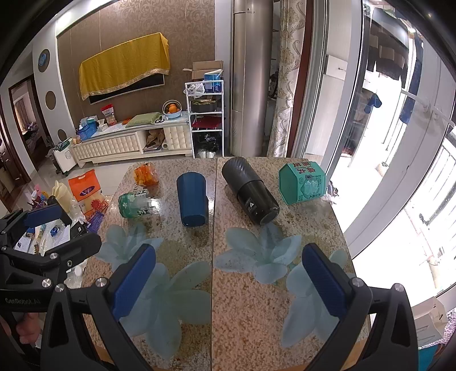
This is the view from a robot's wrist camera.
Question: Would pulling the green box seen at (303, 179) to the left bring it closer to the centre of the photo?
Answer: yes

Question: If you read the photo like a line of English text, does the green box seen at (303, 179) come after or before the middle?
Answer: after

